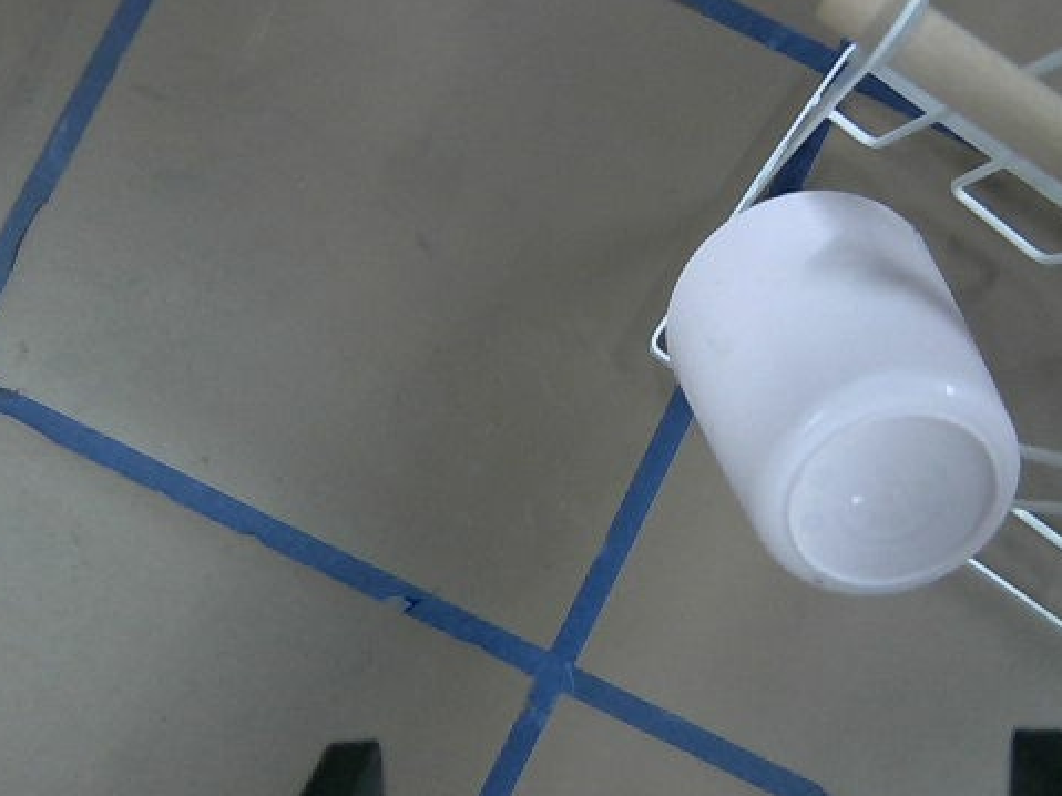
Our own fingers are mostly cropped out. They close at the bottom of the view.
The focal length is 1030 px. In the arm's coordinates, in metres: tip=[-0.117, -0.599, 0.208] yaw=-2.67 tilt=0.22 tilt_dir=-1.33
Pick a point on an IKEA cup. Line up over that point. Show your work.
IKEA cup: at (839, 386)
Spot straight below the gripper: (623, 608)
Offset right in the picture ≈ 0.037 m
Offset up in the picture ≈ 0.062 m
Picture right, in the arm's axes = (cos(yaw), sin(yaw)) = (cos(-2.67), sin(-2.67)) = (-0.891, -0.454)
Picture up, in the arm's axes = (-sin(yaw), cos(yaw)) = (0.454, -0.891)
Move = offset right × picture right + offset up × picture up = 0.037 × (-0.891, -0.454) + 0.062 × (0.454, -0.891) = (-0.005, -0.072) m
New position = tip + move = (-0.117, -0.599) + (-0.005, -0.072) = (-0.122, -0.671) m
Distance to move = √((-0.005)² + (-0.072)²) = 0.072 m
Lined up to begin with (within 0.02 m)? 0.072 ≥ 0.02, so no
